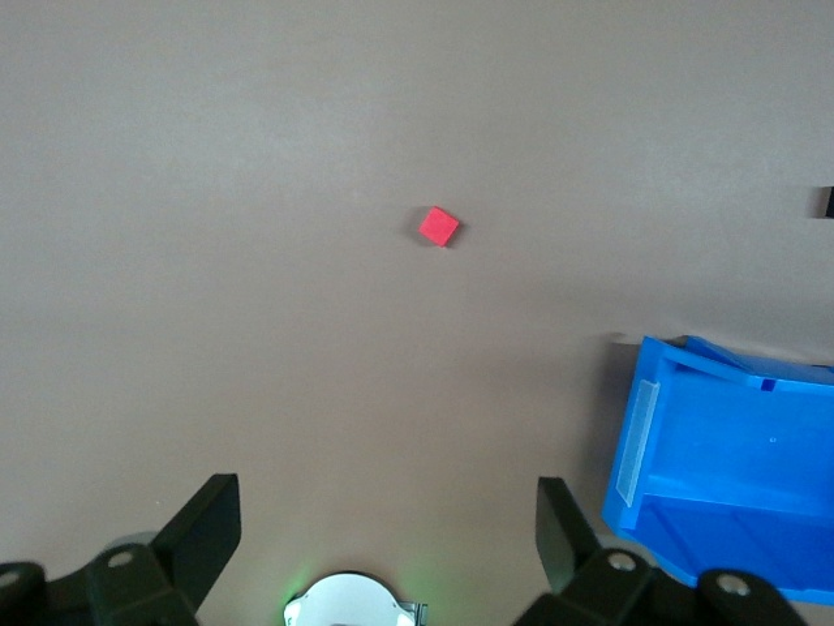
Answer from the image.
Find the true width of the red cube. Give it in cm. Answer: 3.6 centimeters
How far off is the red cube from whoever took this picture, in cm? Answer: 56.4 centimeters
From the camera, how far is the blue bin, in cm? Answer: 64.5 centimeters
